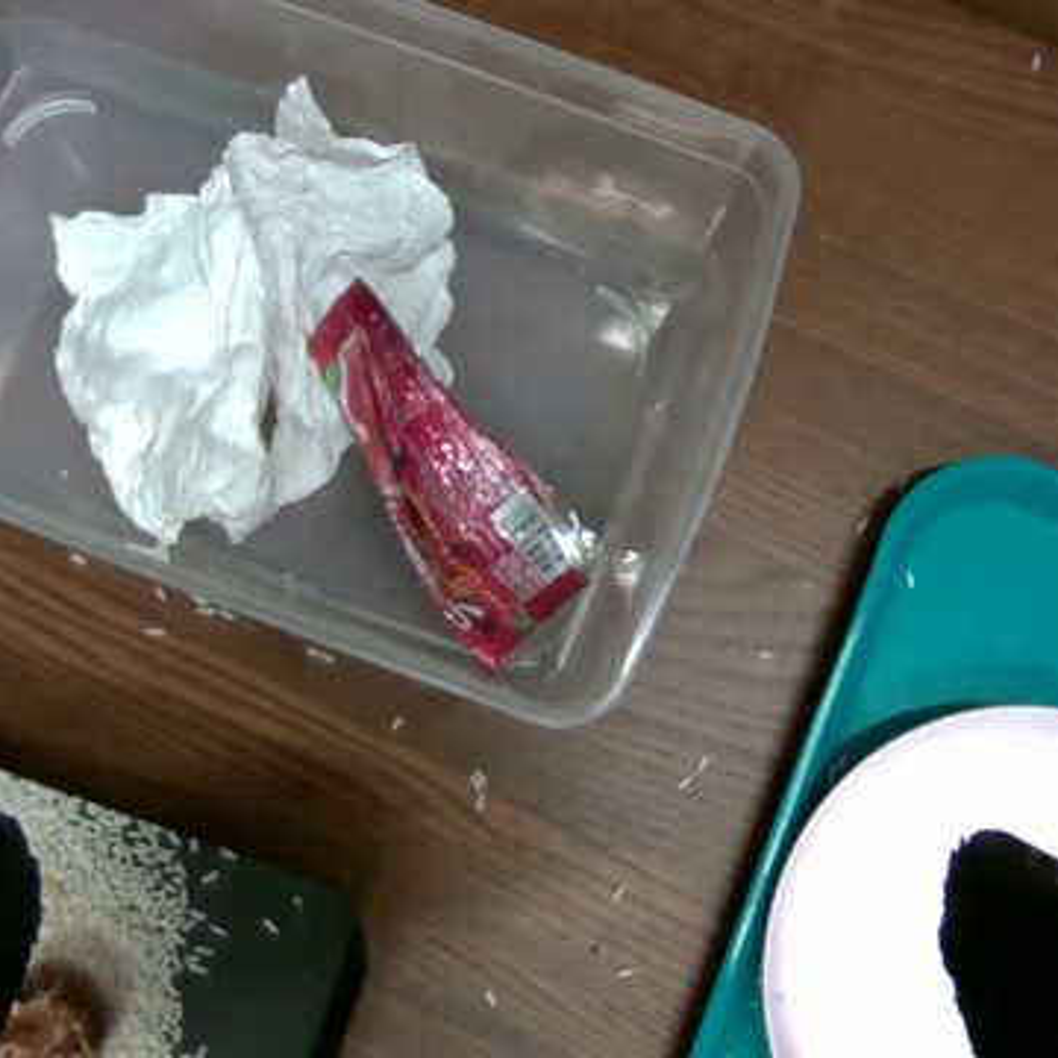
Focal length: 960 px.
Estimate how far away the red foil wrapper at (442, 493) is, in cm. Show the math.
Real span: about 12.9 cm
Endpoints: (310, 347), (552, 616)
Span in the image = sqrt((552 - 310)^2 + (616 - 347)^2) = 362 px
Distance = focal length * real span / span in the image = 960 * 12.9 / 362 = 34.2 cm
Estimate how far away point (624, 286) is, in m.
0.38
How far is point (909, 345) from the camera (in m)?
0.38
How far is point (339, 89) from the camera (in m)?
0.35
